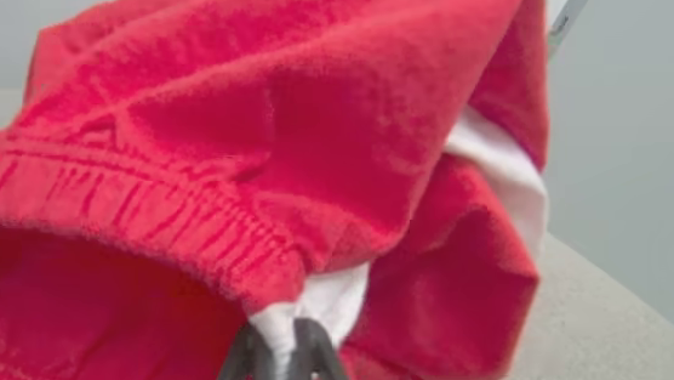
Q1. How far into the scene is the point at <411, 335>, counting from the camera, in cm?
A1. Its depth is about 14.9 cm.

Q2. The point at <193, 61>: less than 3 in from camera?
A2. no

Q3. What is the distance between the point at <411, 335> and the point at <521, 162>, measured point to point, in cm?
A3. My estimate is 5.0 cm.

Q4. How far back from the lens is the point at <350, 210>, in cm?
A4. Depth: 11.8 cm.

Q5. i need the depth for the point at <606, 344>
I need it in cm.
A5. It's about 40.2 cm away.

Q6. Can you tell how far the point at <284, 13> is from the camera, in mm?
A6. Around 125 mm.

